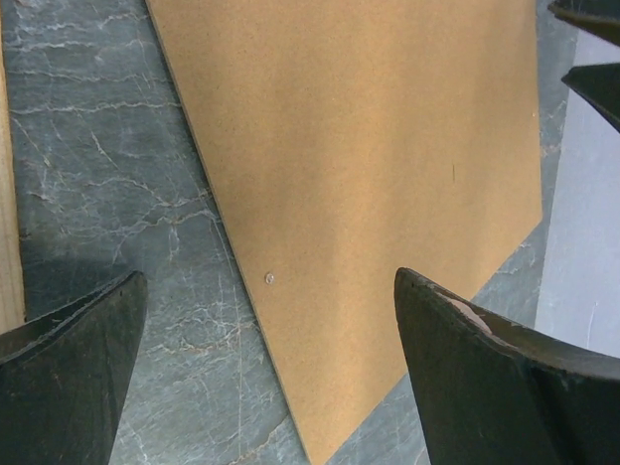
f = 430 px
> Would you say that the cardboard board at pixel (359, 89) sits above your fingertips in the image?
Yes.
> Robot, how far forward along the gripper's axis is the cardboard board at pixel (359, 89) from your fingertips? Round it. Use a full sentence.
In the pointing direction, the distance still to close between the jaws and the cardboard board at pixel (359, 89) is 0.10 m.
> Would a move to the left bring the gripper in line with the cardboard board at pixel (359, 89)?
no
